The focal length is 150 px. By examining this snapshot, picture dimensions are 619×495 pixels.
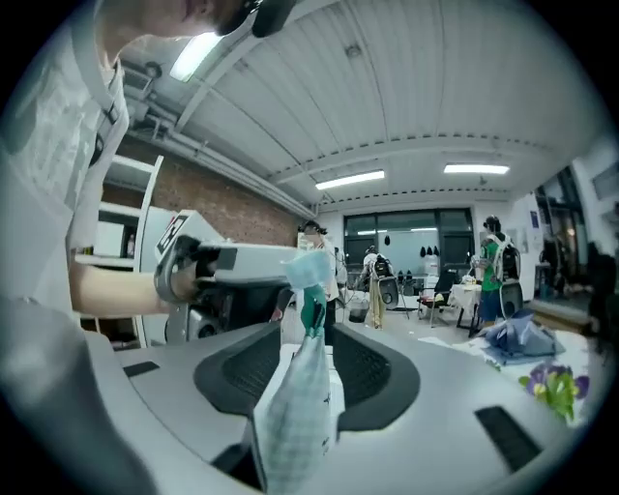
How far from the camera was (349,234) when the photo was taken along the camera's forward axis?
4049 mm

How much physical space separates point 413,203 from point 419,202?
145mm

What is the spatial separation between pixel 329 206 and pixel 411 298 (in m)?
3.170

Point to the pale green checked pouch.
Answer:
(295, 416)

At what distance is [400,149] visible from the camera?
1.586 metres

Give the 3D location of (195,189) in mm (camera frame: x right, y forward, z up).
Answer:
(-1628, 1771, 932)

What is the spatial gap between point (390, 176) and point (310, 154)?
1.677 meters

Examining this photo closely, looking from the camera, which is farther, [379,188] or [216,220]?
[379,188]

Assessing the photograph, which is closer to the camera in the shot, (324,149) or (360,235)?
(324,149)

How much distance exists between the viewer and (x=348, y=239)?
405.4 centimetres

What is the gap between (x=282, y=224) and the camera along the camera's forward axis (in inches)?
138.01

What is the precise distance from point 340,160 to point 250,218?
192.5 cm

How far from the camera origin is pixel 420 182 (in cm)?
249.8

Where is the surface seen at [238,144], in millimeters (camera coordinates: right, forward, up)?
(-1066, 1889, 1723)

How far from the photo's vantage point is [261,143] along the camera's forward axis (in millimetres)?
1912

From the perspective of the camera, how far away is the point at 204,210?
1.927 meters

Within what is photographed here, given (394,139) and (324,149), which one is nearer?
(394,139)

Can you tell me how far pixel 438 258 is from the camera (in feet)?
9.233
